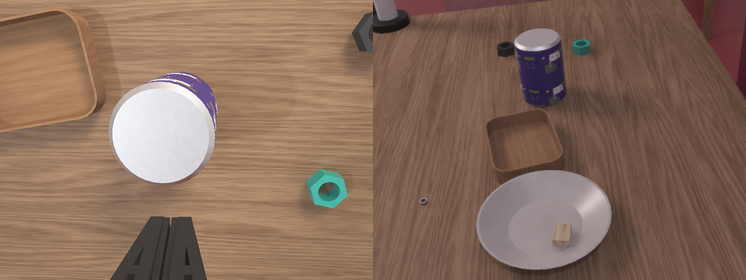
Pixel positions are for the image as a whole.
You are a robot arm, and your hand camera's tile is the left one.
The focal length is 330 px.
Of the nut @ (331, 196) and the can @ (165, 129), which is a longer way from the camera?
the nut
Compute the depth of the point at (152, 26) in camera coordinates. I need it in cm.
about 31.1 centimeters
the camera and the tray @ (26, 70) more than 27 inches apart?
nope
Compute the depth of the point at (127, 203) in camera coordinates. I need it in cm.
about 36.3 centimeters
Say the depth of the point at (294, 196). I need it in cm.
about 34.0 centimeters
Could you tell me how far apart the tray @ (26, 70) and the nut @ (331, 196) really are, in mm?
about 329 millimeters
